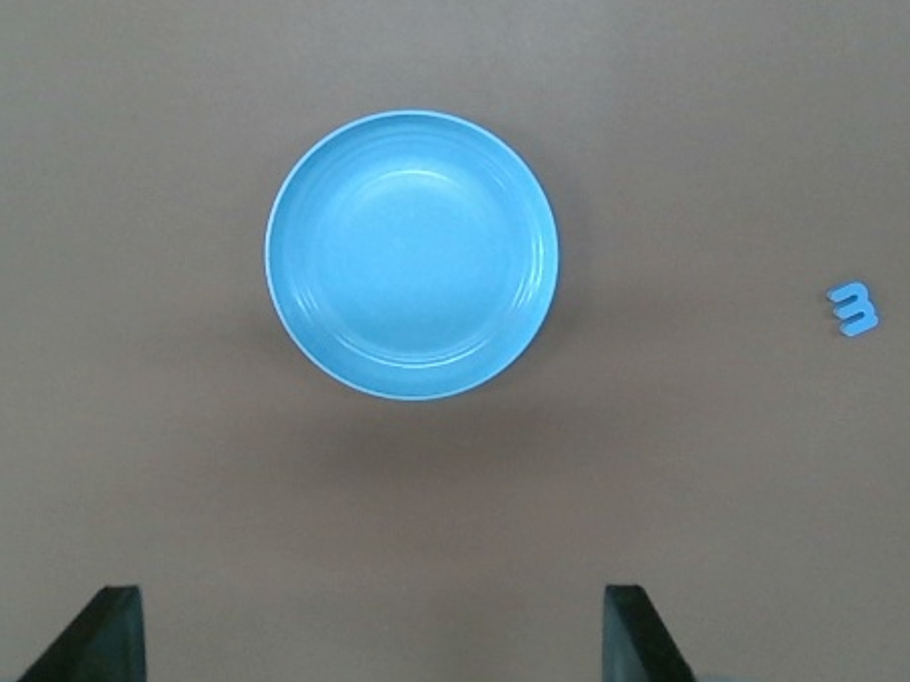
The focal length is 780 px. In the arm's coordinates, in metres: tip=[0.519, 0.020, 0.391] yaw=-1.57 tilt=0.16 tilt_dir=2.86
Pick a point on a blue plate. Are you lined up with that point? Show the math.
Blue plate: at (411, 234)
Where the gripper would land: (434, 261)
Gap right in the image: about -0.016 m
Gap up in the image: about 0.019 m
Image right, in the arm's axes = (cos(yaw), sin(yaw)) = (cos(-1.57), sin(-1.57)) = (0.001, -1.000)
Image up, in the arm's axes = (-sin(yaw), cos(yaw)) = (1.000, 0.001)
Move = gap right * image right + gap up * image up = -0.016 * (0.001, -1.000) + 0.019 * (1.000, 0.001) = (0.019, 0.016) m
Goal = tip + move = (0.519, 0.020) + (0.019, 0.016) = (0.538, 0.036) m
Length of the move = sqrt(0.019^2 + 0.016^2) = 0.025 m
Lined up (within 0.02 m)? 0.025 >= 0.02, so no
